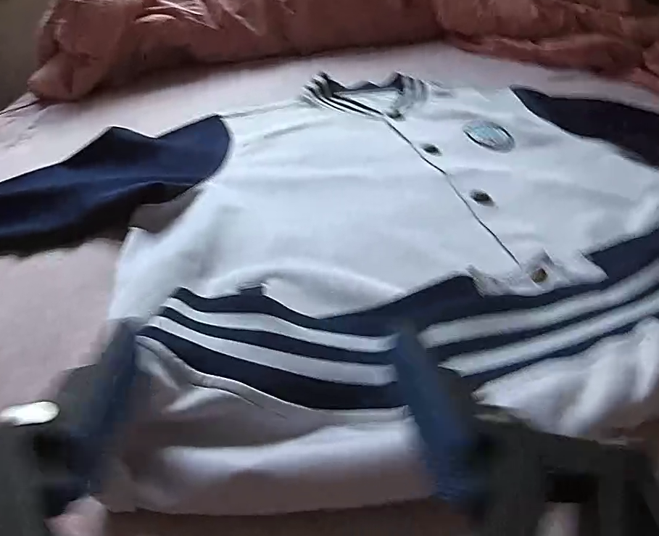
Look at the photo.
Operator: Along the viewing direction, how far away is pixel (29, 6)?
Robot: Roughly 36.3 inches
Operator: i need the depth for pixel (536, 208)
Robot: Roughly 14.4 inches
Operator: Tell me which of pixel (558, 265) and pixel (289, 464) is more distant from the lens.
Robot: Pixel (558, 265)
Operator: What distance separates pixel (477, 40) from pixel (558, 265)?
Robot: Roughly 31.4 inches
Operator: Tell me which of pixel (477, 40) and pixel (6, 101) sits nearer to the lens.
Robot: Pixel (477, 40)
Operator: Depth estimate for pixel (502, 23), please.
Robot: Roughly 33.0 inches
